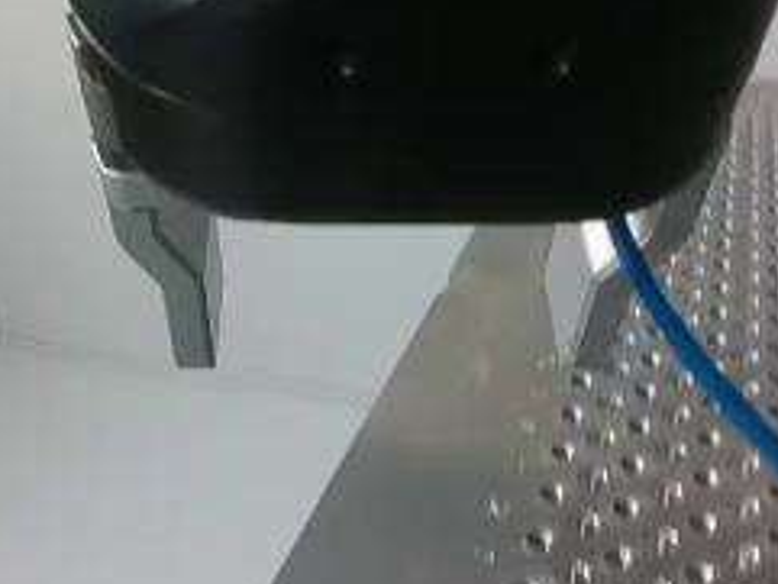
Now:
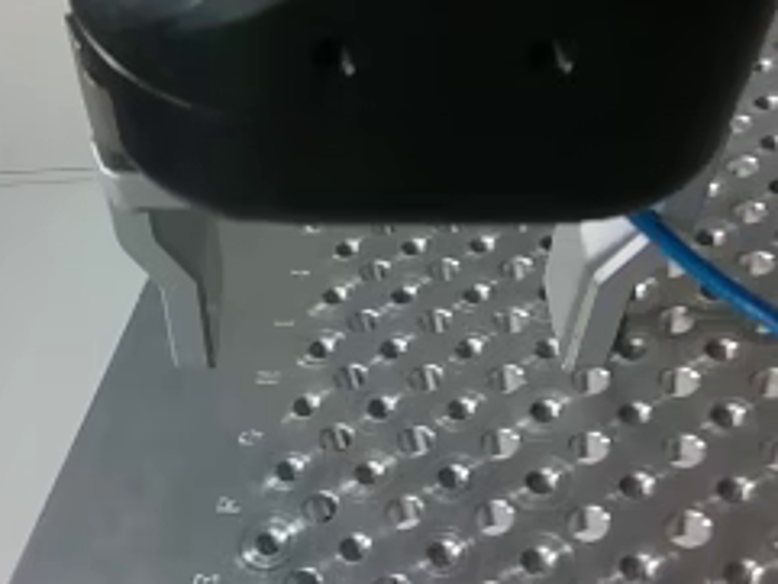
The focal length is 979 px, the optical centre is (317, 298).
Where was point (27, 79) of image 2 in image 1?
[130, 264]
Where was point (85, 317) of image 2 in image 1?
[121, 509]
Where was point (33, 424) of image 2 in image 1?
out of view
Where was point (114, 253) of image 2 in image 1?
[166, 450]
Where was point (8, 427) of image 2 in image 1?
out of view
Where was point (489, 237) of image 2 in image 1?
[700, 569]
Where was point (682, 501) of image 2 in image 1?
out of view
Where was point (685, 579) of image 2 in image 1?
out of view
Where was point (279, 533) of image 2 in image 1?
out of view
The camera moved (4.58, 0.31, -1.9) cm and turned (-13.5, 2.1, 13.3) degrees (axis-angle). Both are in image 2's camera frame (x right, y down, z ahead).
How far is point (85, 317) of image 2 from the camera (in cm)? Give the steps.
Match in image 1: (121, 509)
Lens distortion: small
Without the rotation = (121, 509) rotated by (13.5, -2.1, -13.3) degrees = (116, 320)
Shift in x = 116 − 85 = 31 px
Pixels from centre = 116 − 317 = -201 px
Depth = (focal length × move right − pixels from centre × move ahead) / shift = (979 × 4.58 − (-201) × (-1.9)) / 31 = (4483.82 − 381.9) / 31 = 4101.92 / 31 = 132.3 cm
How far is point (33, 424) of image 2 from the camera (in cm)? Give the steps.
Match in image 1: out of view, so can't triangulate
Estimated depth ≈ 121.2 cm
